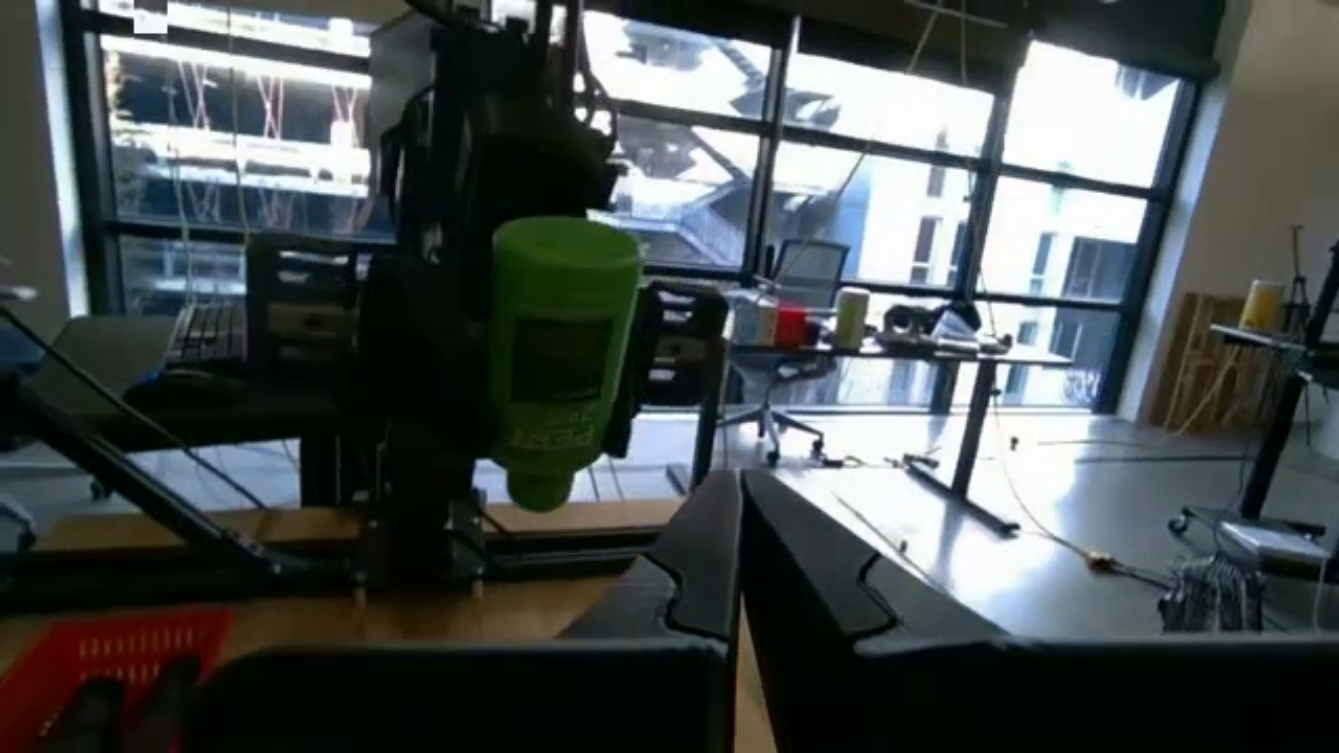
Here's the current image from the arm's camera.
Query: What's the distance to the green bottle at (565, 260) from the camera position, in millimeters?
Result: 169 mm.
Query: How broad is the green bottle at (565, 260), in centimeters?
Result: 3.6 cm.
